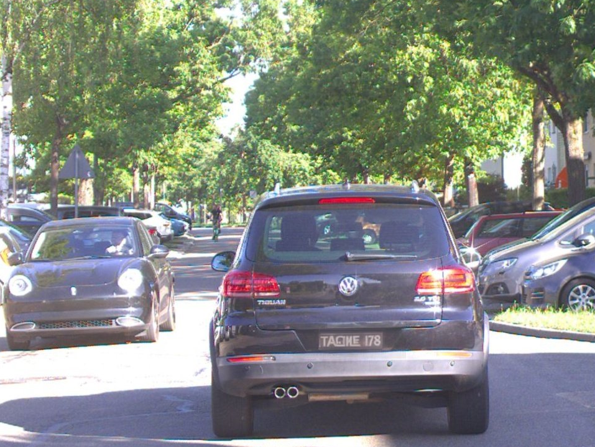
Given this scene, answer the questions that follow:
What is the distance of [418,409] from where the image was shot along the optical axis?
44.8ft

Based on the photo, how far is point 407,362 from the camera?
42.8ft

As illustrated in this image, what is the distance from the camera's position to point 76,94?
5513cm

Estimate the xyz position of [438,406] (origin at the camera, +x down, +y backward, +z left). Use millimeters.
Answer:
(1160, -13611, -897)

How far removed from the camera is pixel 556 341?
2504 centimetres

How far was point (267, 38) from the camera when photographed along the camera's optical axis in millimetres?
75058

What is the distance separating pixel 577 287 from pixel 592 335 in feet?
14.5

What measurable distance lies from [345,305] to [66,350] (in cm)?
1222

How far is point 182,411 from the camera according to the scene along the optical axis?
16.3 meters

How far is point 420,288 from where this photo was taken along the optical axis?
13.0 metres

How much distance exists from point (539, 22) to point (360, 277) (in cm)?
2399

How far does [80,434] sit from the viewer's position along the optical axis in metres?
14.9

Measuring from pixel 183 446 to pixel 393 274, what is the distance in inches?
71.9

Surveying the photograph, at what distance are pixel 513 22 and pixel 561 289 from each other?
8667mm

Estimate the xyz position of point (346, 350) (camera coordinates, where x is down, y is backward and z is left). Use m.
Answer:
(0.77, -13.05, -0.30)

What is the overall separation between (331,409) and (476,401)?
0.93m

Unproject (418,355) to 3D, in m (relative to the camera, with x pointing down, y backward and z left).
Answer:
(0.80, -12.96, -0.74)

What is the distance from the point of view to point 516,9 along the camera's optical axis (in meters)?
39.4
